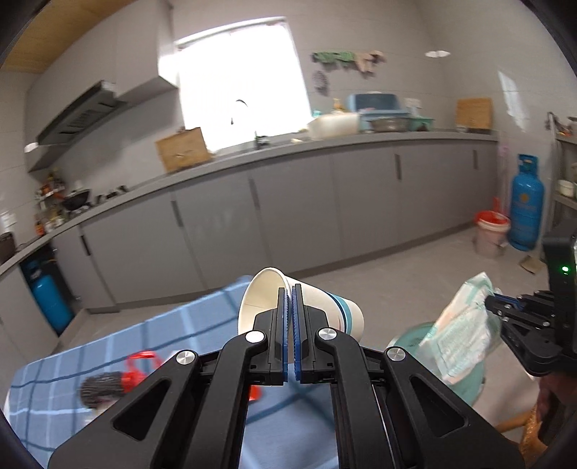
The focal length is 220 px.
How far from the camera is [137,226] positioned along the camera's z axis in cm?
107.5

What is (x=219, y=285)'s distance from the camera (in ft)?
4.158

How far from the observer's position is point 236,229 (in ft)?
3.789

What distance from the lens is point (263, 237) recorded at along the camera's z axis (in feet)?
3.903

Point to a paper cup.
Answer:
(326, 307)

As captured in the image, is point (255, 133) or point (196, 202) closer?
point (196, 202)

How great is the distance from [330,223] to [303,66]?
1241mm

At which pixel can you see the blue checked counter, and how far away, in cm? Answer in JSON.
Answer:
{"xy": [144, 342], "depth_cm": 33.9}

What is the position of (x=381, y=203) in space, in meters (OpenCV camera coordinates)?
(0.547, -0.193, 1.195)

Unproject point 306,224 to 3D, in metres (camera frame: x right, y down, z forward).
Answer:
(0.109, -0.064, 1.193)

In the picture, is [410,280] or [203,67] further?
[203,67]

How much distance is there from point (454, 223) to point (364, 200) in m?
0.843

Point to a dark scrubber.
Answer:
(101, 388)

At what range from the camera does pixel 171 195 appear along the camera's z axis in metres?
1.046

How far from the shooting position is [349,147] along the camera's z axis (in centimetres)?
106.2

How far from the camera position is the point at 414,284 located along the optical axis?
1048 mm

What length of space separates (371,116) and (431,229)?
0.855 meters

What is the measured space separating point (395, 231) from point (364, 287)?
16.68 inches

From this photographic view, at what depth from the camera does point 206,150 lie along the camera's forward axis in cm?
136.5

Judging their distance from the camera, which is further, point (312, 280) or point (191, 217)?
point (312, 280)
